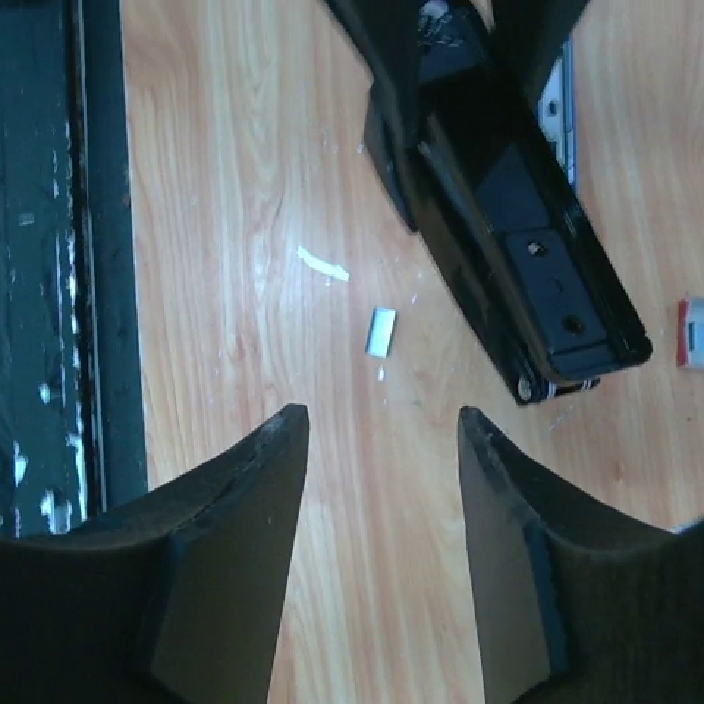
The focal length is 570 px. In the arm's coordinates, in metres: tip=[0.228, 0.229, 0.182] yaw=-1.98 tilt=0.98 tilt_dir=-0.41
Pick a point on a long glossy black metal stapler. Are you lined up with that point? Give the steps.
Long glossy black metal stapler: pixel (474, 179)
Going straight down, the gripper lands at: (392, 419)
Offset right in the picture ≈ 0.027 m
Offset up in the picture ≈ 0.069 m
Picture right, in the arm's axes = (cos(yaw), sin(yaw)) = (cos(-1.98), sin(-1.98)) = (-0.398, -0.917)
Picture up, in the arm's axes = (-sin(yaw), cos(yaw)) = (0.917, -0.398)
Move = offset right * picture right + offset up * picture up = 0.027 * (-0.398, -0.917) + 0.069 * (0.917, -0.398) = (0.053, -0.052) m
New position = tip + move = (0.228, 0.229) + (0.053, -0.052) = (0.281, 0.177) m
Distance to move = sqrt(0.053^2 + (-0.052)^2) = 0.074 m
Lined up (within 0.02 m)? 0.074 >= 0.02, so no
